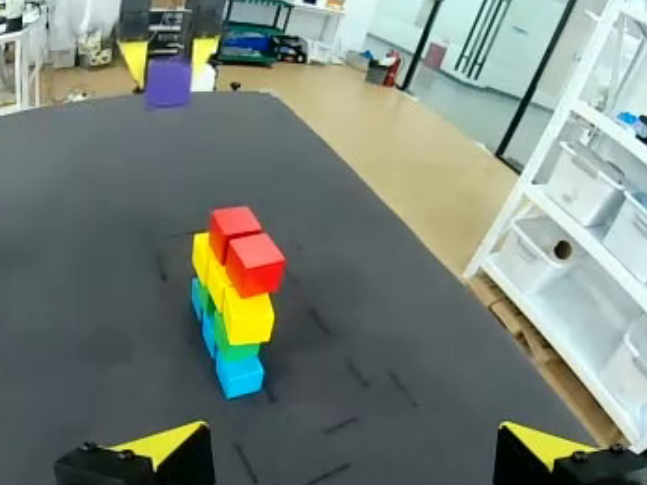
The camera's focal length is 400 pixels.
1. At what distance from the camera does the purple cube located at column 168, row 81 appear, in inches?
9.2 inches
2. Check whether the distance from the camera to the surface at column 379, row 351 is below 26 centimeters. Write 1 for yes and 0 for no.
0
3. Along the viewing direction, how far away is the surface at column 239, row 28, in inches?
146.3 inches
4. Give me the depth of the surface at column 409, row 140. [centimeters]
294.6 centimeters
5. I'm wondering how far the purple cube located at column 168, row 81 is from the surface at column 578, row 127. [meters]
1.894 meters
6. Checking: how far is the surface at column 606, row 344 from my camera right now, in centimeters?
137.2 centimeters
